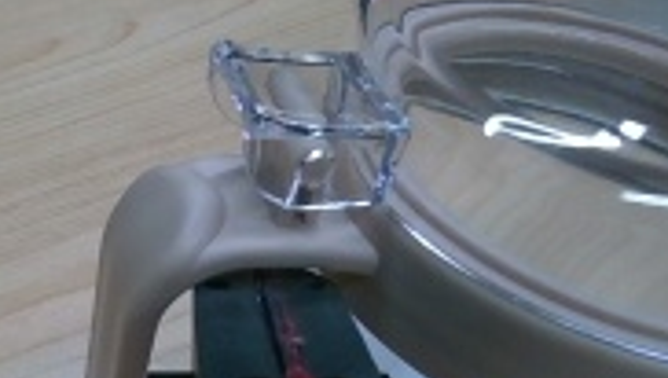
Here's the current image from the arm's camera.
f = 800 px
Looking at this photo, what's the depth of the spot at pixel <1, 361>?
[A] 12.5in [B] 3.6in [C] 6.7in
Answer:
[C] 6.7in
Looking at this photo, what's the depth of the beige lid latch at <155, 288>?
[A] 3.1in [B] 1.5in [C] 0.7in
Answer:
[A] 3.1in
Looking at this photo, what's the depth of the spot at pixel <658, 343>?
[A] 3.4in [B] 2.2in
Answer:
[A] 3.4in
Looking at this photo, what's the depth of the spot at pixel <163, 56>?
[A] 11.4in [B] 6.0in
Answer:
[A] 11.4in
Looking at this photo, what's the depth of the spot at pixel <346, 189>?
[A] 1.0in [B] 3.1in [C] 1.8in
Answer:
[B] 3.1in
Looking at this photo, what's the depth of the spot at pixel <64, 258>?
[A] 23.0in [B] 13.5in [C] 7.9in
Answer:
[C] 7.9in
